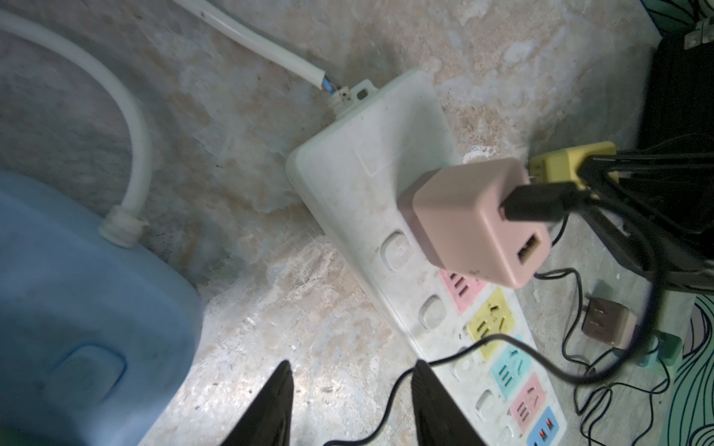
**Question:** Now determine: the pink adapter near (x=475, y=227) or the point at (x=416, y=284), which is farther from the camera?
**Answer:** the point at (x=416, y=284)

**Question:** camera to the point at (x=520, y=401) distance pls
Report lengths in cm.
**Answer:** 18.4 centimeters

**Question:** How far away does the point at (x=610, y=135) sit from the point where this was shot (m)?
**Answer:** 0.253 meters

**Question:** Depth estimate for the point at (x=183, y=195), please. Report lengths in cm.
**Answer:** 10.7 centimeters

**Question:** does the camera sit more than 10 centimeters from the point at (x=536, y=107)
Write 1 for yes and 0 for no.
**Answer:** 1

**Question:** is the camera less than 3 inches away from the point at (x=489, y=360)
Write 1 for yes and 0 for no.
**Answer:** 0

